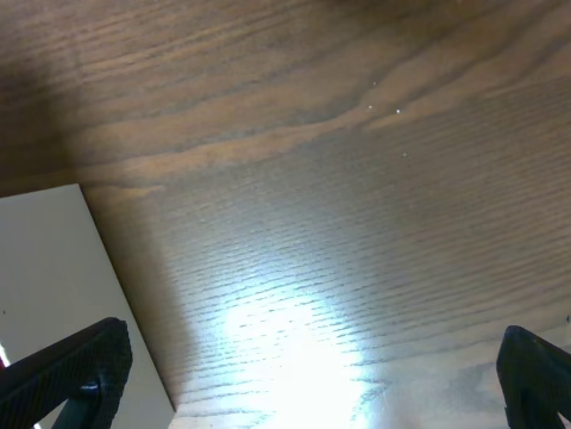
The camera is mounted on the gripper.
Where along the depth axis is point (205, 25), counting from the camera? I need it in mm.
Approximately 244 millimetres.
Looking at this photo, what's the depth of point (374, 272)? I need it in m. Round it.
It's about 0.26 metres away.
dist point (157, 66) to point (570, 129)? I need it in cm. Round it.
About 27 centimetres.
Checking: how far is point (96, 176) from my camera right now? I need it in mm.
271 millimetres, roughly.
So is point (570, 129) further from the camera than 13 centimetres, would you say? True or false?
True.
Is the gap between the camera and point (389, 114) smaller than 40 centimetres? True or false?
True.
